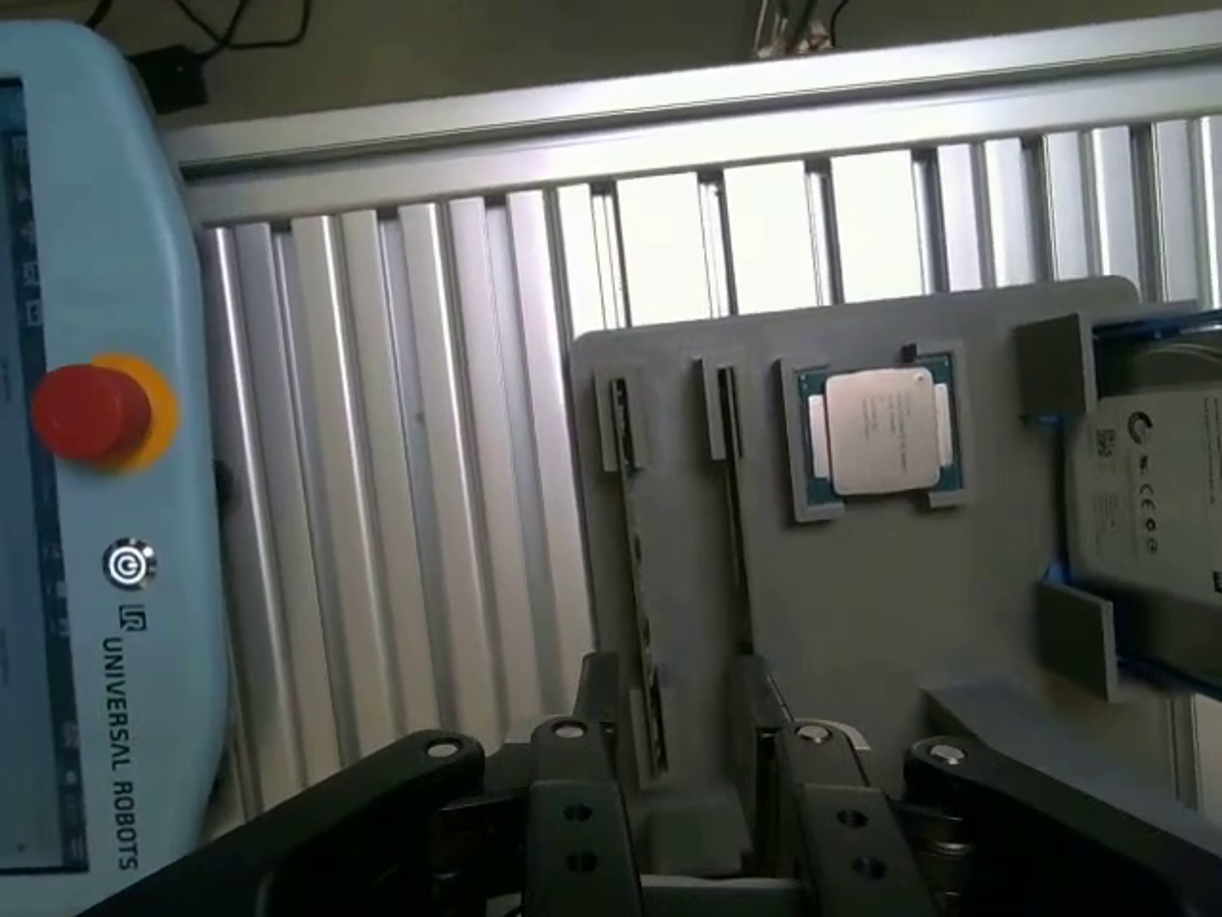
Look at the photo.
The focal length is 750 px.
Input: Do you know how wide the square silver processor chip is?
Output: 4 cm.
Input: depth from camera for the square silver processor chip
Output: 26 cm.
